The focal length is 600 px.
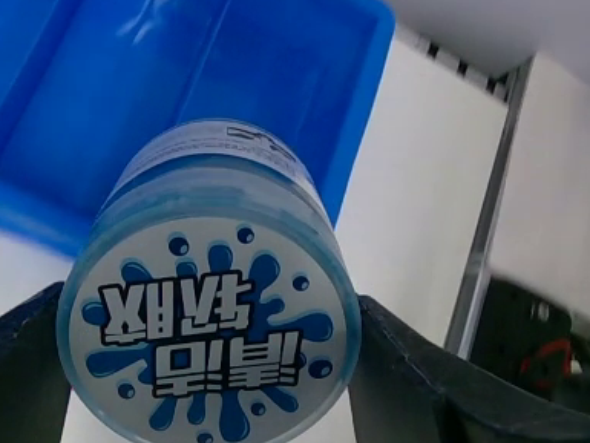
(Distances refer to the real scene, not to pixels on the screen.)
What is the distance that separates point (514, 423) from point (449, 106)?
1.390 ft

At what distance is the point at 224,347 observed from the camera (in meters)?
0.121

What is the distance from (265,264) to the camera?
11.5cm

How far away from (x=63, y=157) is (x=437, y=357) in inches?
11.46

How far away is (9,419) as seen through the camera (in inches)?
3.80

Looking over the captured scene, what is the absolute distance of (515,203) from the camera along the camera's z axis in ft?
1.532

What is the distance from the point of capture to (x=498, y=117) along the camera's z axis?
488mm

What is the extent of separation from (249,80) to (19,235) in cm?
17.8

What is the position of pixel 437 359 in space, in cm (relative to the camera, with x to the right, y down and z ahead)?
(2.3, 2.3, 10.0)

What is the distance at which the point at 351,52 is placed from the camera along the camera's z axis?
0.380m

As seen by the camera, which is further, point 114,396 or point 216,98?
point 216,98

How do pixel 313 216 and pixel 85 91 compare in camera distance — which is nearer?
pixel 313 216

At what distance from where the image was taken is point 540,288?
1.499 ft

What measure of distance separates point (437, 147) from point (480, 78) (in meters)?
0.098

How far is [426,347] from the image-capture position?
4.19 inches

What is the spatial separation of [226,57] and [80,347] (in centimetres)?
30.8

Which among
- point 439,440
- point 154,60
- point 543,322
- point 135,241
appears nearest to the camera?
point 439,440

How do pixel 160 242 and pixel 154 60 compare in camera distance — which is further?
pixel 154 60

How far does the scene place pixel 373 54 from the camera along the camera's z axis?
346 mm

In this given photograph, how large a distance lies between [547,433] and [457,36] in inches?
19.19

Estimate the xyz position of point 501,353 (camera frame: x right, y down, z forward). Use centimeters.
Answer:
(14.2, 9.2, 42.9)

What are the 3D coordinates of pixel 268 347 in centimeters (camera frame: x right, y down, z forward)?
(-0.5, 2.6, 12.2)

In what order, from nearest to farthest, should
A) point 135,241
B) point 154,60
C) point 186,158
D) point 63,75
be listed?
1. point 135,241
2. point 186,158
3. point 63,75
4. point 154,60
